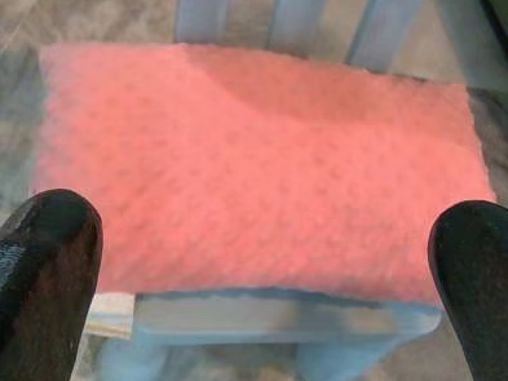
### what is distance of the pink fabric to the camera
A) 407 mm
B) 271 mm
A

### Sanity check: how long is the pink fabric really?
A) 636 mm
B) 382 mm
B

